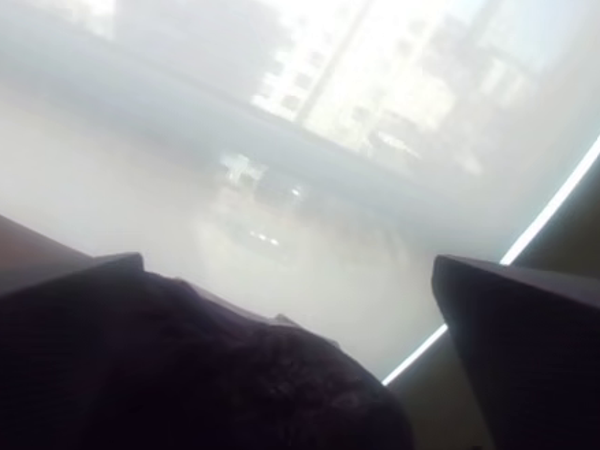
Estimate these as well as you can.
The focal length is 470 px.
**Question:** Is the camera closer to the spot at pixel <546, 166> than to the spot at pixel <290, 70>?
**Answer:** No.

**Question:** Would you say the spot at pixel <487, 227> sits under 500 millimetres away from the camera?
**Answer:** No.

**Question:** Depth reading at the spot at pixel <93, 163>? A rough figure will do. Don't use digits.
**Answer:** Six hundred sixty-seven millimetres.

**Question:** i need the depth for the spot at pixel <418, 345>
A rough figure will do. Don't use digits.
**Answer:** Nine hundred sixty-two millimetres.

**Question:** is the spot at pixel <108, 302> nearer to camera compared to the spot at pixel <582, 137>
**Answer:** Yes.

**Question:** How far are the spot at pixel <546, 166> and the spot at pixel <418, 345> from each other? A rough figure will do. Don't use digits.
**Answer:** Four hundred fifty-nine millimetres.

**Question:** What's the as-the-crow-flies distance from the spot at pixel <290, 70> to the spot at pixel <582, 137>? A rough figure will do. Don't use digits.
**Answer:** Five hundred five millimetres.

